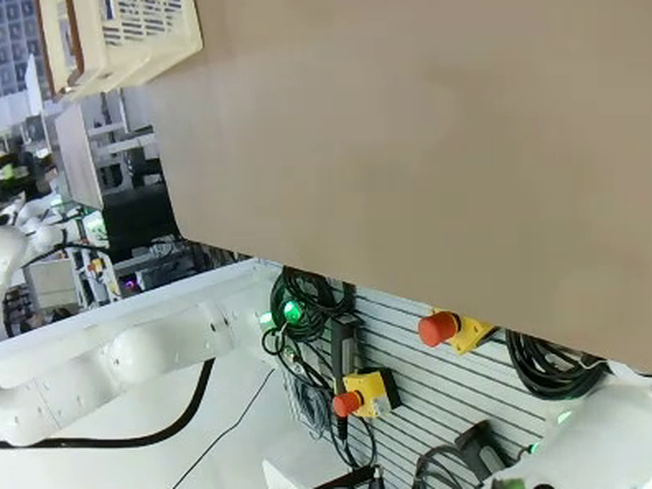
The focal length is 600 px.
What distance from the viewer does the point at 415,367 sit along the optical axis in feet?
2.994

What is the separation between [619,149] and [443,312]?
0.338 metres

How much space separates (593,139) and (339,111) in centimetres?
32.7

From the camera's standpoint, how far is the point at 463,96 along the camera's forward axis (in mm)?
527

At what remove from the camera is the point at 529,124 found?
47.9 centimetres

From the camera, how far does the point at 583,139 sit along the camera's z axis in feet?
1.455

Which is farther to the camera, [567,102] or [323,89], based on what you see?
[323,89]

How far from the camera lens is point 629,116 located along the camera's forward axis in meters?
0.404

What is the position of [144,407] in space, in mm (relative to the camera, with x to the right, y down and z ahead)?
(-480, 420, 1486)

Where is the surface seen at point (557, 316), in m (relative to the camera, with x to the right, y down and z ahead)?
(0.208, 0.062, 0.510)

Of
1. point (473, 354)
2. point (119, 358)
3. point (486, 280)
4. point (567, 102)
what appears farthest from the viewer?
point (119, 358)

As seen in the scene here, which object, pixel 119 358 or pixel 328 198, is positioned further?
pixel 119 358

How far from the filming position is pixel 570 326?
49.9 cm

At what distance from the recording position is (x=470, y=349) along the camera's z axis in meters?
0.701

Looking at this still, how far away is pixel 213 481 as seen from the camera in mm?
1558

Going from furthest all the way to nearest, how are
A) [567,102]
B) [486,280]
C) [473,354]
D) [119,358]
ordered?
[119,358] > [473,354] > [486,280] > [567,102]

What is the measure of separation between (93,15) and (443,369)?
28.90 inches

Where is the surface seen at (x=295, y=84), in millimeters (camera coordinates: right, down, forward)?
(-39, -206, 755)

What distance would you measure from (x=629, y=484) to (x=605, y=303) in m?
0.187

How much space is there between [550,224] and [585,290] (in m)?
0.064

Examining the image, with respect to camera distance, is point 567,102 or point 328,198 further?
point 328,198

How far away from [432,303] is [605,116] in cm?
30.3

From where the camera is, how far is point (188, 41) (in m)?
0.886
